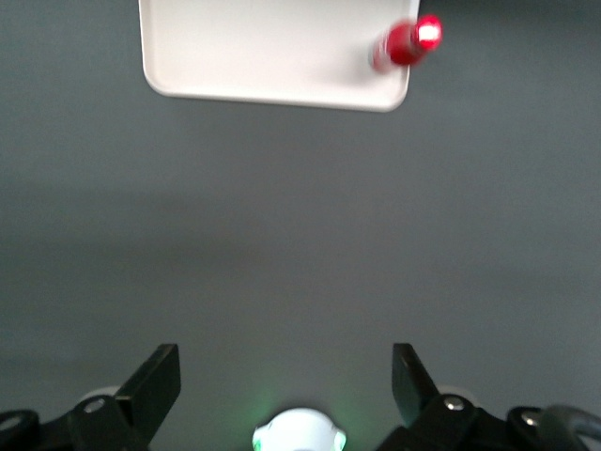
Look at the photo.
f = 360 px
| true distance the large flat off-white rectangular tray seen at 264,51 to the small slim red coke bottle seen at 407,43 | 21.3 centimetres |
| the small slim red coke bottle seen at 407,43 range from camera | 38.1 centimetres |
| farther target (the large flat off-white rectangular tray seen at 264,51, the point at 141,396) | the large flat off-white rectangular tray seen at 264,51 |
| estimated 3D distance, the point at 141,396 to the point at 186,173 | 48.5 centimetres |
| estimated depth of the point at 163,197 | 56.9 centimetres |
